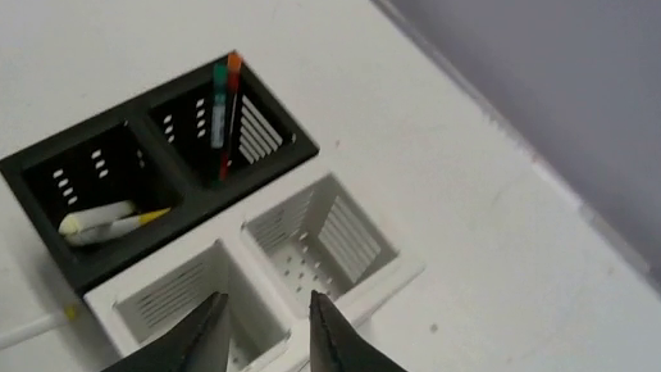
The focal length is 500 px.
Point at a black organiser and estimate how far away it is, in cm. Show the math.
Pixel: (142, 152)
Edge pixels: (38, 229), (269, 91)
Span in pixels = √((269 - 38)² + (229 - 91)²) = 269 px
Real span ≈ 18.4 cm
Depth = focal length · real span / span in pixels = 500 · 18.4 / 269 = 34.2 cm
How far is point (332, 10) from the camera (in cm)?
59.3
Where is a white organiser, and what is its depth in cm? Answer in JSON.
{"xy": [305, 235], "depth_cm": 42.7}
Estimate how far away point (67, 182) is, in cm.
35.6
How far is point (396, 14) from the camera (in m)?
0.62
